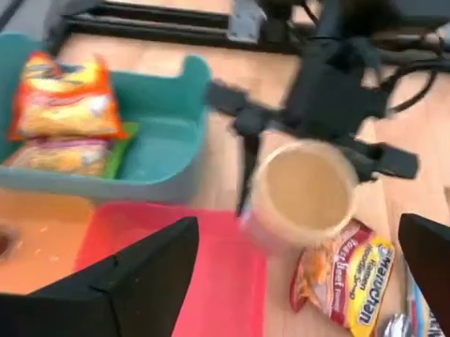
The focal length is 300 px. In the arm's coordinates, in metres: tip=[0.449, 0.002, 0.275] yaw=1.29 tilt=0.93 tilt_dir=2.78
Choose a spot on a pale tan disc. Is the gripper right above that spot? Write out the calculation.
Pale tan disc: pixel (304, 191)
Where the gripper would land: (253, 321)
Offset right in the picture ≈ 0.018 m
Offset up in the picture ≈ 0.049 m
Picture right, in the arm's axes = (cos(yaw), sin(yaw)) = (cos(1.29), sin(1.29)) = (0.277, 0.961)
Picture up, in the arm's axes = (-sin(yaw), cos(yaw)) = (-0.961, 0.277)
Move = offset right × picture right + offset up × picture up = 0.018 × (0.277, 0.961) + 0.049 × (-0.961, 0.277) = (-0.042, 0.031) m
Target = tip + move = (0.449, 0.002) + (-0.042, 0.031) = (0.407, 0.033) m
Length of the move = √((-0.042)² + 0.031²) = 0.052 m
Lined up (within 0.02 m)? 0.052 ≥ 0.02, so no
